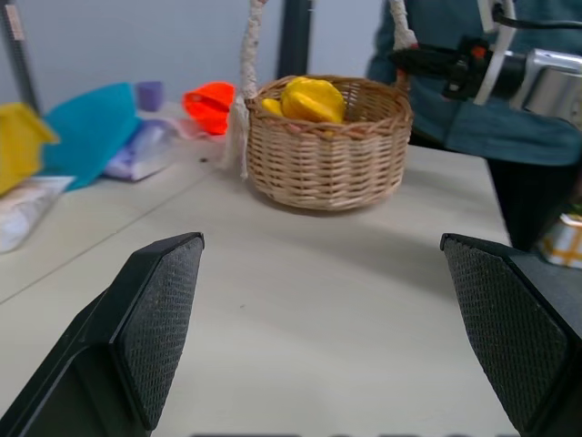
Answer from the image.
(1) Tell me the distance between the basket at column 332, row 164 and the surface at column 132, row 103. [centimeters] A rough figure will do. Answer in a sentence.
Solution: The direct distance between the basket at column 332, row 164 and the surface at column 132, row 103 works out to 29 centimeters.
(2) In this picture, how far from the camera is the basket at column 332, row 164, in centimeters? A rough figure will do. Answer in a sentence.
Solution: The basket at column 332, row 164 lies at roughly 37 centimeters from the camera.
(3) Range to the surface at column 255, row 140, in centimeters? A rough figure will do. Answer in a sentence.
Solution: Looking through the camera, the surface at column 255, row 140 is about 40 centimeters away.
